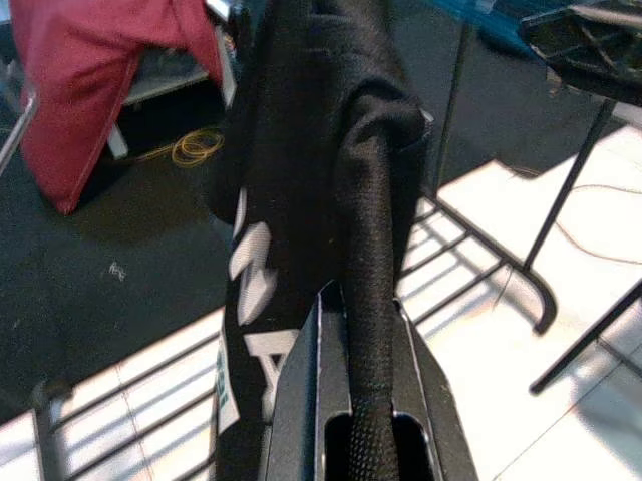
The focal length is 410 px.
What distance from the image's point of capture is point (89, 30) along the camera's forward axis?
3.446ft

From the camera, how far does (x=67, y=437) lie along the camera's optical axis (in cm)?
79.7

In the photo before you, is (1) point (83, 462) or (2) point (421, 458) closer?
(2) point (421, 458)

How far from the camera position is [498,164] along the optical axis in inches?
50.41

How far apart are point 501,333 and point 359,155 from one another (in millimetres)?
911

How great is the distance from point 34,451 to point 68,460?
82 mm

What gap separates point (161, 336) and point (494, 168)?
105.7 cm

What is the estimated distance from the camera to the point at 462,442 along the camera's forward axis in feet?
0.21

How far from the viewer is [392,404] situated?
0.07m

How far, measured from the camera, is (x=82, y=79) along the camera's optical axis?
3.501 ft

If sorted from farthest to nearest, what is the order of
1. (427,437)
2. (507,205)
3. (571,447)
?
(507,205), (571,447), (427,437)

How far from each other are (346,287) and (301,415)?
0.02 meters

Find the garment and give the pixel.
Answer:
(312, 149)

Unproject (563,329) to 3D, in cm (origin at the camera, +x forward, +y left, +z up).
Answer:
(88.5, -52.1, -19.6)

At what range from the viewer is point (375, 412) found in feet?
0.21

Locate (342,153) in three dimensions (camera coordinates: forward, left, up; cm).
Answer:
(8.7, -0.4, 1.8)

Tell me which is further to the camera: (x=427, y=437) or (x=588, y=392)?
(x=588, y=392)

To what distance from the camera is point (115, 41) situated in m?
1.07
